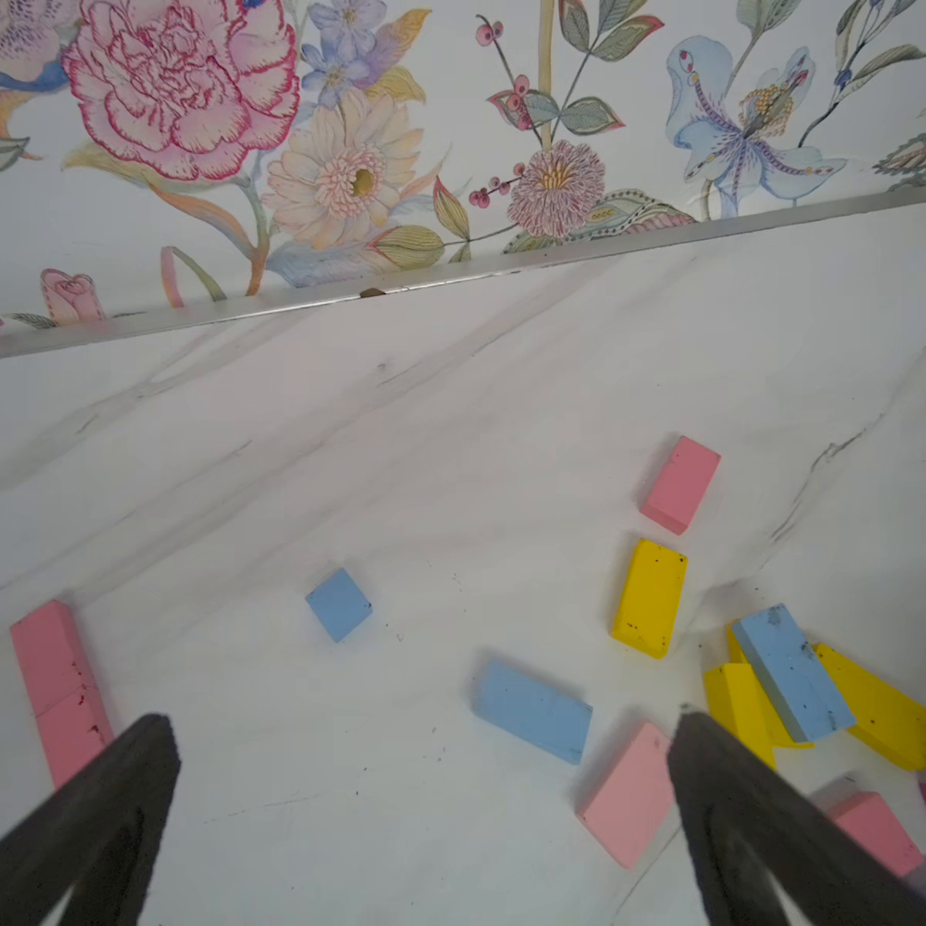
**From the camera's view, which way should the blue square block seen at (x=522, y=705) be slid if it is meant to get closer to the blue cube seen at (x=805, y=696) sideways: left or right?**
right

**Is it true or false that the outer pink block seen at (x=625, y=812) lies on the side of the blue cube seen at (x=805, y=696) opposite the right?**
true

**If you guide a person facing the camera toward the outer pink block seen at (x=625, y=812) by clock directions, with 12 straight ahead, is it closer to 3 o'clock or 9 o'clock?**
9 o'clock

